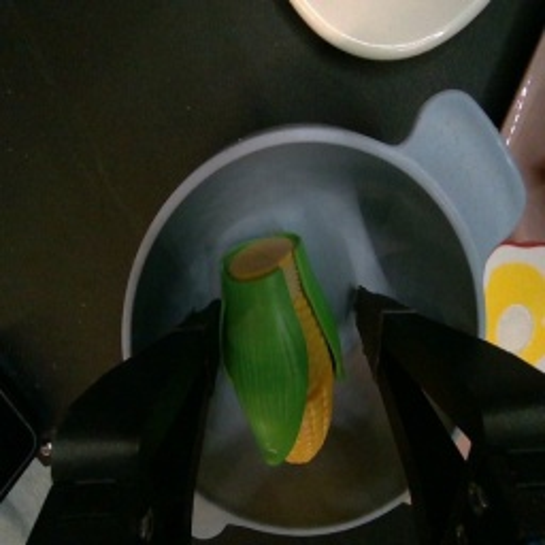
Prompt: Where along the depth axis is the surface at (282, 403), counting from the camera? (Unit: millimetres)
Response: About 114 millimetres.

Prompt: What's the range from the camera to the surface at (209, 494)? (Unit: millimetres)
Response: About 127 millimetres.

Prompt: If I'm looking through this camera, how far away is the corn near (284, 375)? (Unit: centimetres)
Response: About 11.3 centimetres.

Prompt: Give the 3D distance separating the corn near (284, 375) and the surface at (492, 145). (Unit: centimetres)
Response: About 8.0 centimetres.

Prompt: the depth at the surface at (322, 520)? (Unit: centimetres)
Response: About 12.9 centimetres.

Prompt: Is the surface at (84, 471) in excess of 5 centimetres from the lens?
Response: Yes.

